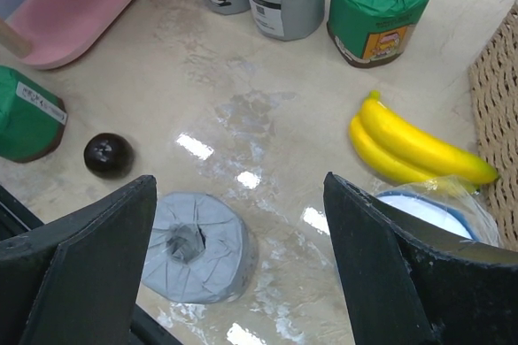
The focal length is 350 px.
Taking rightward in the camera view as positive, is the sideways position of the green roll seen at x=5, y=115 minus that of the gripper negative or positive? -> negative
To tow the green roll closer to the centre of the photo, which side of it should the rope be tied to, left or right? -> right
